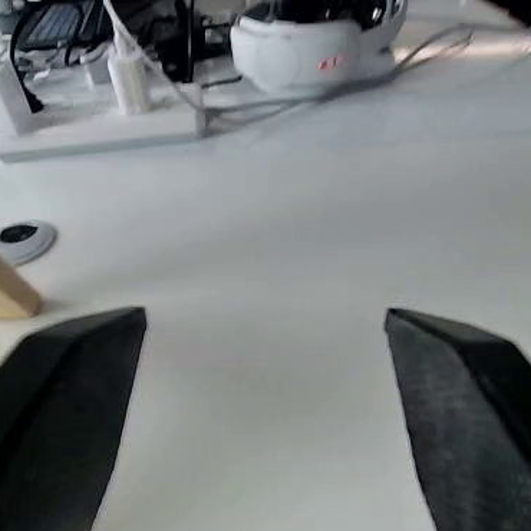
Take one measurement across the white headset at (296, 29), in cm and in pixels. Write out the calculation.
True size ≈ 22.3 cm
Edges: (233, 47), (406, 0)
Size in pixels = √((406 − 233)² + (47 − 0)²) = 179 px
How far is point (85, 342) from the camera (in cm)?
7.2
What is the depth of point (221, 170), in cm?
40.7
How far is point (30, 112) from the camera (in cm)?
44.8
